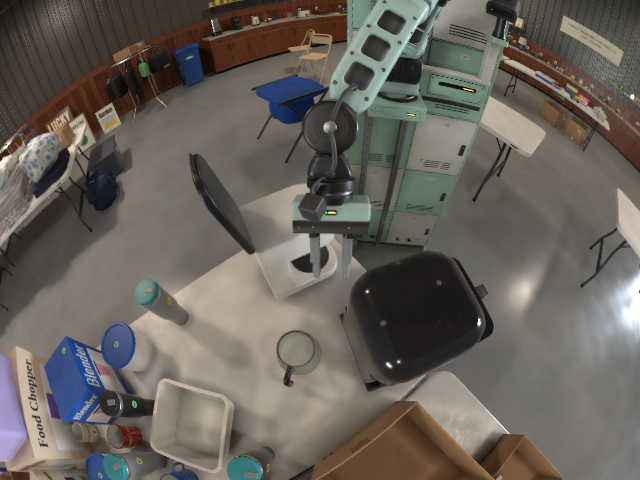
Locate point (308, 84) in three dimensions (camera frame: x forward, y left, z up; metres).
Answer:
(2.101, 0.107, 1.452)

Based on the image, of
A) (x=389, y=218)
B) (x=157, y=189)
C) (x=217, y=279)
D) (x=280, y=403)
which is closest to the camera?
(x=280, y=403)

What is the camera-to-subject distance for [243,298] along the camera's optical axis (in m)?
0.844

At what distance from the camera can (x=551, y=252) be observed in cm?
169.0

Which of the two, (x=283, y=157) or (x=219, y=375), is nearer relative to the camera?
(x=219, y=375)

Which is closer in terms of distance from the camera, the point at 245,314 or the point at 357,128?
the point at 357,128

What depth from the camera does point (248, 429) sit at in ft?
1.954

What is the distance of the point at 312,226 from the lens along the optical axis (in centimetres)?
36.8

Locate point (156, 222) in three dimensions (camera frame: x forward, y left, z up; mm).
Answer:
(2052, 1516, 162)

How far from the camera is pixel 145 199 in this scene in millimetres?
2248

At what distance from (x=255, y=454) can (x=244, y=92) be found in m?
4.387

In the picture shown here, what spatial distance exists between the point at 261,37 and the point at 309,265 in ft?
18.776

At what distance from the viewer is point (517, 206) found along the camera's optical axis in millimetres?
2006

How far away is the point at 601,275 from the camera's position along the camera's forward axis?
1.481 m

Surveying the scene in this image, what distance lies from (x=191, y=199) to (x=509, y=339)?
2850 mm

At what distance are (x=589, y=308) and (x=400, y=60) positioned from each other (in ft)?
8.472

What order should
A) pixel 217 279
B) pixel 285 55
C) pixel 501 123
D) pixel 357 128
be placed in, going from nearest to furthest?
pixel 357 128, pixel 217 279, pixel 501 123, pixel 285 55

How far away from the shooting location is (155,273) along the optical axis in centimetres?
174.8

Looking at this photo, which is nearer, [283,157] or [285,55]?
[283,157]

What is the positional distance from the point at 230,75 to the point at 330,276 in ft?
16.879

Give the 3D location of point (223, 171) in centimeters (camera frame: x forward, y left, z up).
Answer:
(238.6, 96.3, 68.4)

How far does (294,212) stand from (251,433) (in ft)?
2.196

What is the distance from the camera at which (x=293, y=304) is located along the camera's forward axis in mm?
828
